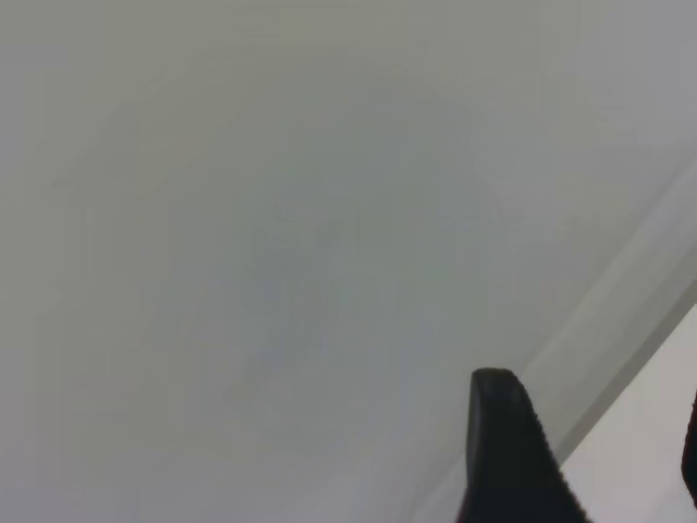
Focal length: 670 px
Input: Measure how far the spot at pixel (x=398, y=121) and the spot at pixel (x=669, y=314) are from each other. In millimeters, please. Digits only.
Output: 355
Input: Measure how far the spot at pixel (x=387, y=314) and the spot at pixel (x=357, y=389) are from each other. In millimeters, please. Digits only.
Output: 53
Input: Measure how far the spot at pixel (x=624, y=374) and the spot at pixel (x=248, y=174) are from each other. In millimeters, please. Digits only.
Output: 404
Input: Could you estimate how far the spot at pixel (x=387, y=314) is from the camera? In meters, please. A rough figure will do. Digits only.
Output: 0.41
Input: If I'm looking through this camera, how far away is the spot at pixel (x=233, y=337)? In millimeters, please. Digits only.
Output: 360
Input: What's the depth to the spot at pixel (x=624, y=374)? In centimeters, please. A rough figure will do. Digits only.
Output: 58
